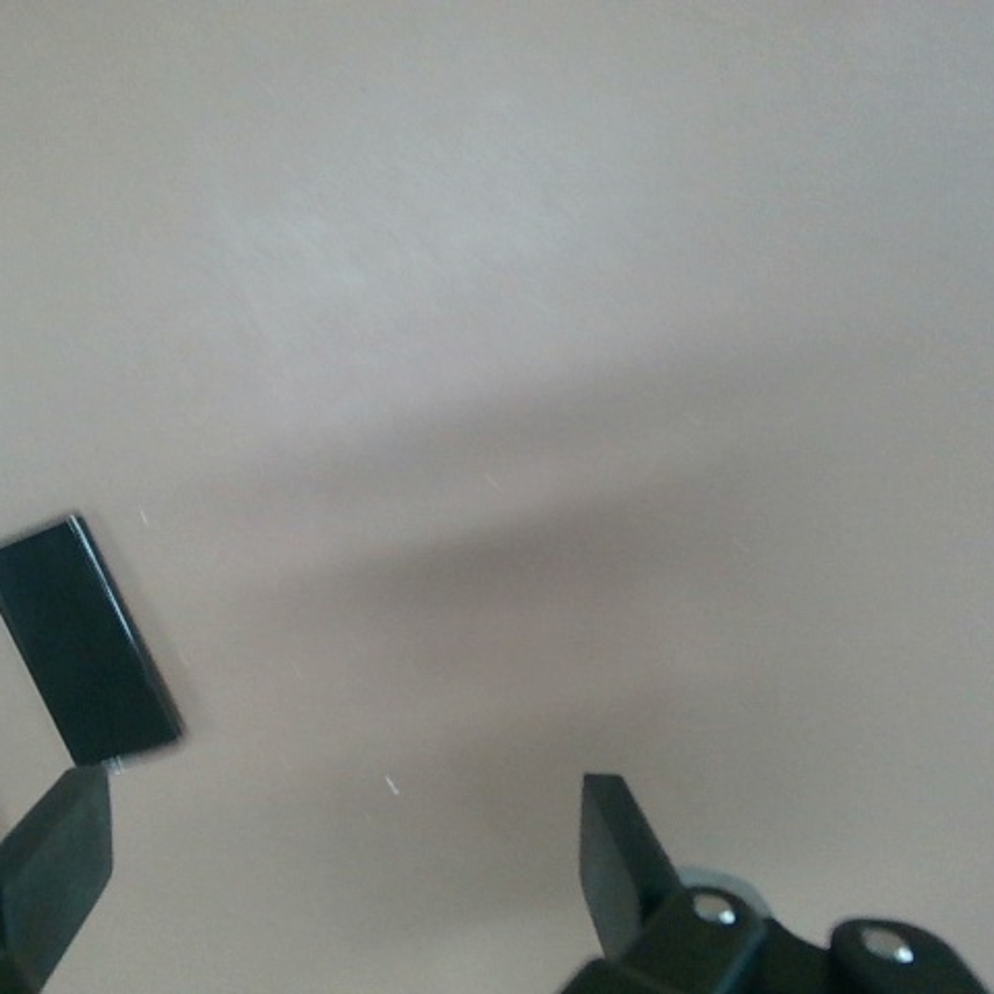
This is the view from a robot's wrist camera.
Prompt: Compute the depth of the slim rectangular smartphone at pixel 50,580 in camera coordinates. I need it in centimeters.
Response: 48.7 cm

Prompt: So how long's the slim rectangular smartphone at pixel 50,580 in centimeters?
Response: 15.4 cm

